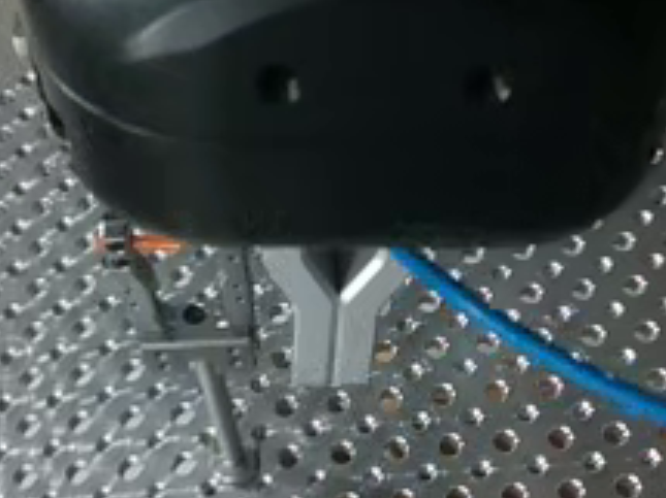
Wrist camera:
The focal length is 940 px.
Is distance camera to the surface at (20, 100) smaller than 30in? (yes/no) yes
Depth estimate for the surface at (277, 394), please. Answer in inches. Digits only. 14
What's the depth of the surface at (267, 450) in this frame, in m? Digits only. 0.35
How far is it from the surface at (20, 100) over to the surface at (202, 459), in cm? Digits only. 19
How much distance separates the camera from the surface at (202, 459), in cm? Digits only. 35
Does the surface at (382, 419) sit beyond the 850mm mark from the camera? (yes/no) no
